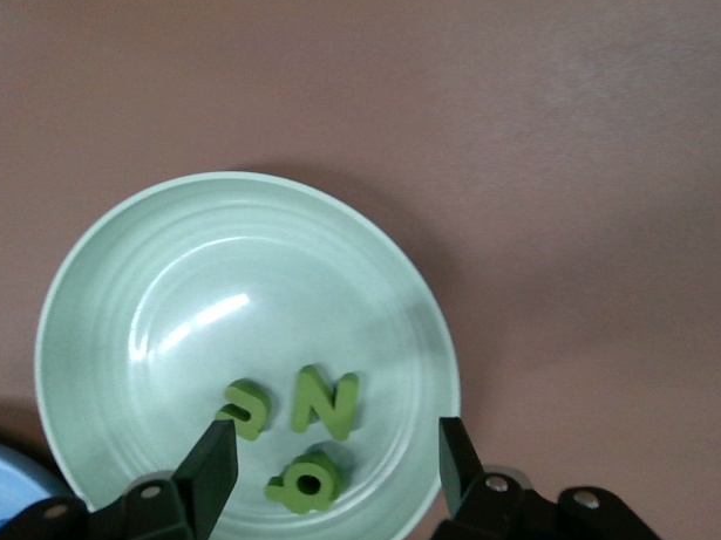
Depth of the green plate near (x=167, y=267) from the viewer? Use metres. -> 0.223
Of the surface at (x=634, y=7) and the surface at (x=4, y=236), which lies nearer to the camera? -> surface at (x=634, y=7)
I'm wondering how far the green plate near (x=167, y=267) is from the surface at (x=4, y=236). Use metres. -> 0.097
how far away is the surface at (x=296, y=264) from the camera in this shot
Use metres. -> 0.216
